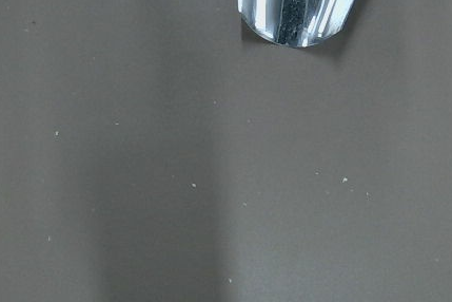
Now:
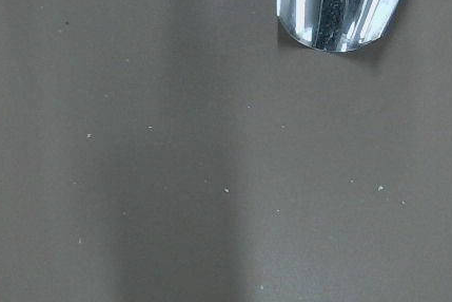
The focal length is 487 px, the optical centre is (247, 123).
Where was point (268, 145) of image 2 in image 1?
[234, 139]
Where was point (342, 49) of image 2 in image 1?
[304, 43]
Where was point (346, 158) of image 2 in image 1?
[310, 151]
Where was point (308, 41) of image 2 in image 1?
[270, 37]
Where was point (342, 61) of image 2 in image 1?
[305, 56]
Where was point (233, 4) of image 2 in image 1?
[197, 2]
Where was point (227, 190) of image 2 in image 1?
[196, 186]
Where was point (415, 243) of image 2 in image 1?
[380, 233]
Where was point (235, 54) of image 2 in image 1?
[200, 50]
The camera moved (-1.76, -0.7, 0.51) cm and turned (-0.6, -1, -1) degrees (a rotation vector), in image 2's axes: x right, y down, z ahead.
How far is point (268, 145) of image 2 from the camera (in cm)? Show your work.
In image 1: (234, 139)
Lens distortion: small
Corrected for the turn = (234, 139) rotated by (0.6, 1, 1) degrees = (242, 134)
Shift in x = 242 - 268 = -26 px
Pixels from centre = 242 - 247 = -5 px
Depth = (focal length · move right - pixels from centre · move ahead) / shift = (487 · (-1.76) - (-5) · 0.51) / (-26) = (-857.12 - (-2.55)) / (-26) = -854.57 / (-26) = 32.9 cm
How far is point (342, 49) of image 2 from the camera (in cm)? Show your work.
In image 1: (304, 43)
Lens distortion: small
Corrected for the turn = (304, 43) rotated by (0.6, 1, 1) degrees = (314, 39)
Shift in x = 314 - 342 = -28 px
Pixels from centre = 314 - 247 = 67 px
Depth = (focal length · move right - pixels from centre · move ahead) / shift = (487 · (-1.76) - 67 · 0.51) / (-28) = (-857.12 - 34.17) / (-28) = -891.29 / (-28) = 31.8 cm
